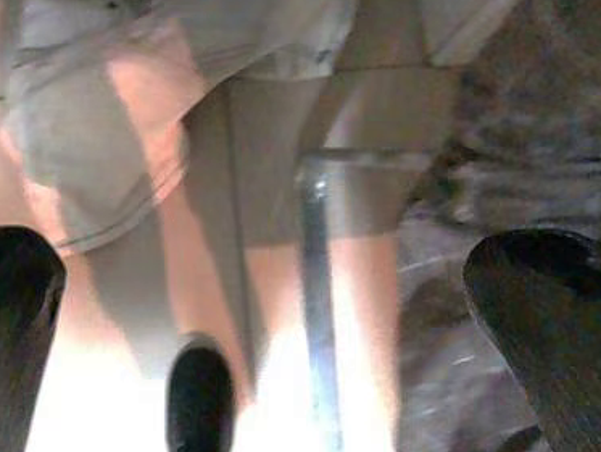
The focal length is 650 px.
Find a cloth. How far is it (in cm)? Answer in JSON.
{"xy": [89, 96], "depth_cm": 56.0}
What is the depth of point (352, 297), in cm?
63.7
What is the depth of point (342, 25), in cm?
61.3
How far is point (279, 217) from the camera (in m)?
0.643
